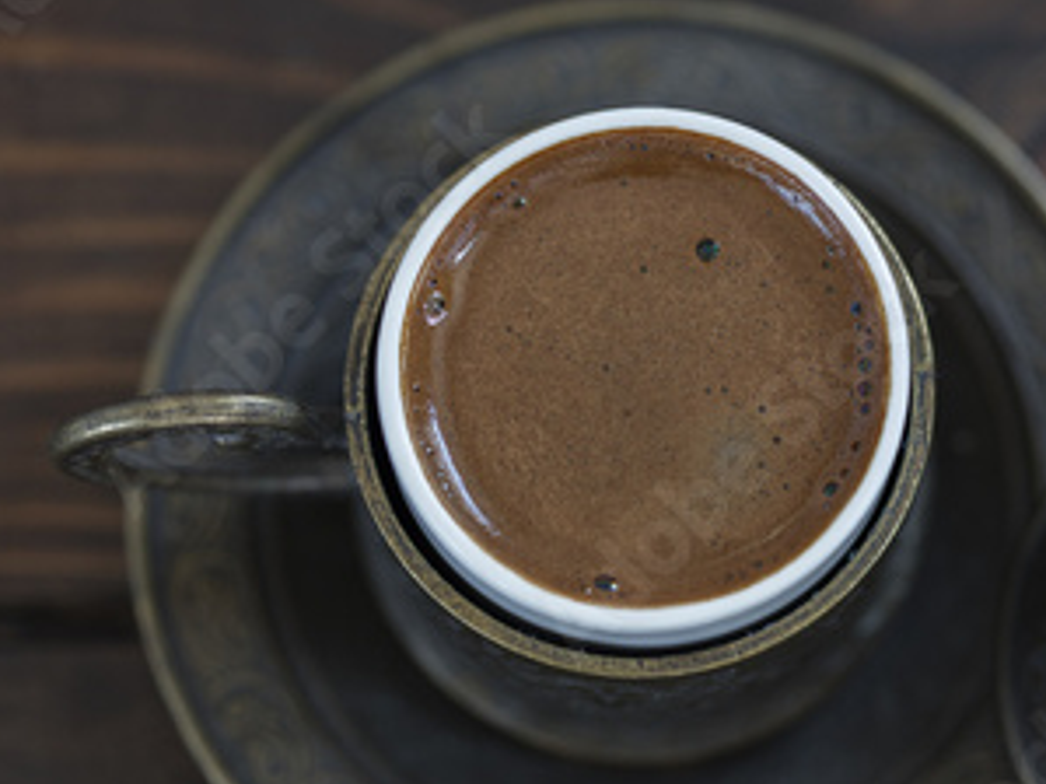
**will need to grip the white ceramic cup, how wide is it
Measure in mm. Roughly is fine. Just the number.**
57

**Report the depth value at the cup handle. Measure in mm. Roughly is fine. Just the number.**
250

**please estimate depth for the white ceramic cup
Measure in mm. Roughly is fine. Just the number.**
237

